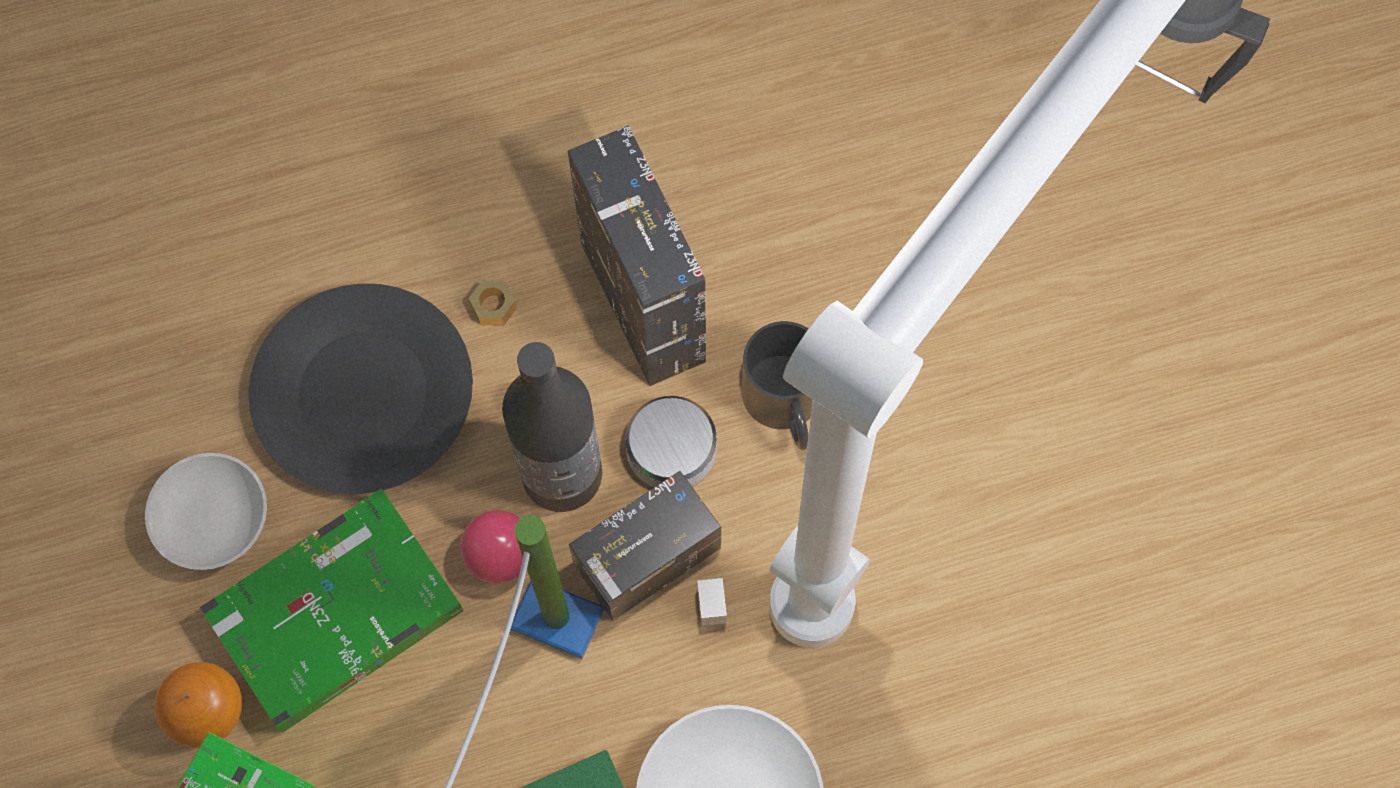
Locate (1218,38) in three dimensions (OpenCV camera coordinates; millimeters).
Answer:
(526, -360, 2023)

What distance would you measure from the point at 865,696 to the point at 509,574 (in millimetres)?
339

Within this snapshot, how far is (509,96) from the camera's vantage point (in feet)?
6.58

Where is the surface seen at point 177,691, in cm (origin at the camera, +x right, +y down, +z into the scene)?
(-45.4, 25.8, 173.3)

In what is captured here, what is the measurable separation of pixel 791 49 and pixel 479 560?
623 millimetres

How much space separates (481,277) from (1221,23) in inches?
30.10

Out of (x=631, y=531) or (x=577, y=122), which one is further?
(x=577, y=122)

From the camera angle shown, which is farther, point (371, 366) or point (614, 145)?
point (371, 366)

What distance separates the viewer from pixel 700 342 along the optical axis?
185.1 centimetres

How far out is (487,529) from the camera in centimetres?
178.4

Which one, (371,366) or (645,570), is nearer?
(645,570)

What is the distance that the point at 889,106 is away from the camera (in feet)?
6.56

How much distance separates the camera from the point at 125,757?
1782mm

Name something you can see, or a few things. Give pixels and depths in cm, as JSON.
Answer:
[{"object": "ball", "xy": [492, 547], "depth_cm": 177.8}, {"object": "bowl", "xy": [205, 511], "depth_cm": 185.5}]

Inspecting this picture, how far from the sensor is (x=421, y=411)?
188.7cm

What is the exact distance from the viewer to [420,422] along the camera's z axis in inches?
74.07

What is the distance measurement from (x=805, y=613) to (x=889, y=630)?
10.0 cm

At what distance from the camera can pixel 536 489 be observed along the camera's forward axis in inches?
71.07
